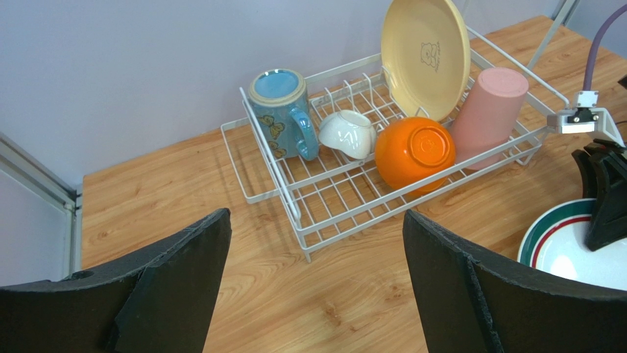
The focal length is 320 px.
Which direction, left or right, is a sideways-moving arm going if it passes over the blue mug before the upside-down pink tumbler?
(A) right
(B) left

A

If grasping right here misses the upside-down pink tumbler, was the gripper too far to the left or right in the camera view?
(A) right
(B) left

B

If the wrist turned the camera toward the upright cream-yellow plate at (427, 55), would it be turning right or left?
(A) right
(B) left

A

